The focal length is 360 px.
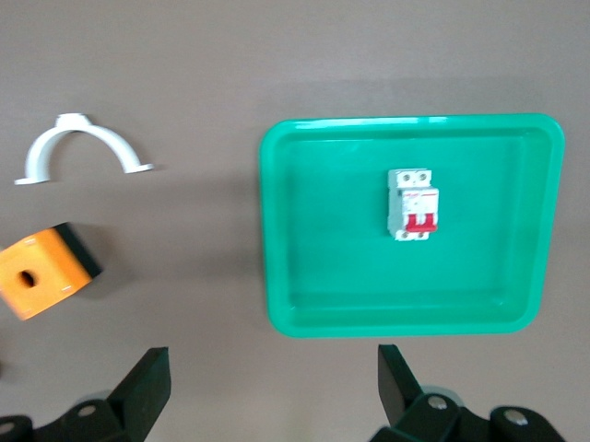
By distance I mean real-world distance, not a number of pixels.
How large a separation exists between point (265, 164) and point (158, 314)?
0.828 ft

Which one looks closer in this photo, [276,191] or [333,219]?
[276,191]

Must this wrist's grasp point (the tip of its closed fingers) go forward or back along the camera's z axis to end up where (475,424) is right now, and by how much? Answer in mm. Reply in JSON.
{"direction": "back", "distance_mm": 62}

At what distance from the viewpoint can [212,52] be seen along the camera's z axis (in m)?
0.391

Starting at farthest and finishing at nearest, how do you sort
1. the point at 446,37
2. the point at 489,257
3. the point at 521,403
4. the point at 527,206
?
the point at 521,403, the point at 489,257, the point at 527,206, the point at 446,37

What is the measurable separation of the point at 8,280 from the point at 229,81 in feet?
1.085

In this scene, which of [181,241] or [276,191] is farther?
[181,241]

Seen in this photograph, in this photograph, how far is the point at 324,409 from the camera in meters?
0.509

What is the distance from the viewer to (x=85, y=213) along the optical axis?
439 millimetres

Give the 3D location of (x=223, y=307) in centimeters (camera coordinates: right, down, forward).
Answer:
(-9.7, 11.2, 47.0)

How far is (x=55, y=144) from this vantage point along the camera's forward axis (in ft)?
1.369

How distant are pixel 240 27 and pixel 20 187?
1.073 ft

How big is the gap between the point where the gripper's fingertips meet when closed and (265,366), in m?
0.359

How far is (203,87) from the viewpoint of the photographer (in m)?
0.401

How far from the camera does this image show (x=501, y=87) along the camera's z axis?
1.301 feet

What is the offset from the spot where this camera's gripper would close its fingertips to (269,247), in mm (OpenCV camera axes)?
(-21, -31, 256)

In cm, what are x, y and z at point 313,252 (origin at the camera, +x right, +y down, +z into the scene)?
(2.1, 3.8, 44.8)

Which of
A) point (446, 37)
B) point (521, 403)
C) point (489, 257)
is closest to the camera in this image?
point (446, 37)

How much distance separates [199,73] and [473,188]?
1.131ft

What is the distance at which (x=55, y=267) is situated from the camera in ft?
1.276

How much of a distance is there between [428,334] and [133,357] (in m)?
0.398

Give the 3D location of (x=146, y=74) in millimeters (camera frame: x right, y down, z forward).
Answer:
(-169, -167, 397)

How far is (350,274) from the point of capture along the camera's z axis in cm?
45.4

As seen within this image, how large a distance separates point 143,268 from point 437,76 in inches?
16.62

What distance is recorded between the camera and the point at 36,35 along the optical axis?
1.274 ft

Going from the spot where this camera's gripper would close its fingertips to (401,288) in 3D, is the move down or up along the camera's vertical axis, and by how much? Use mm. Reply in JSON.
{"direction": "down", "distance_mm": 26}

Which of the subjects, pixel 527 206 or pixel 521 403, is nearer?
pixel 527 206
